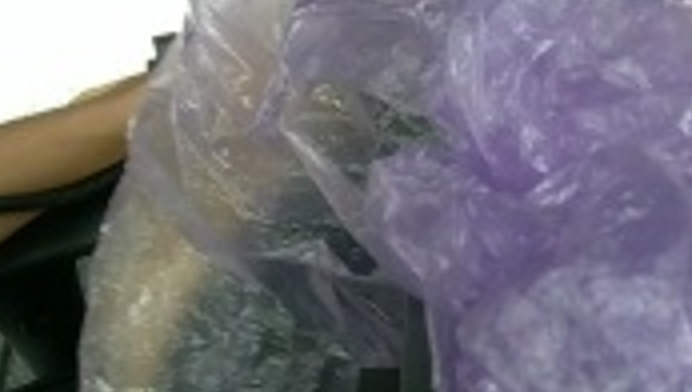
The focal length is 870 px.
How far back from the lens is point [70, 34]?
Approximately 1487 millimeters.
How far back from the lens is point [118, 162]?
Approximately 559 millimeters.
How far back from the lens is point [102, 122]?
Approximately 551 millimeters.
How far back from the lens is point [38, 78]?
Approximately 1463 millimeters.
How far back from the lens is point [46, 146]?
Approximately 542 millimeters.
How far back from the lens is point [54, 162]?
Approximately 542 millimeters.
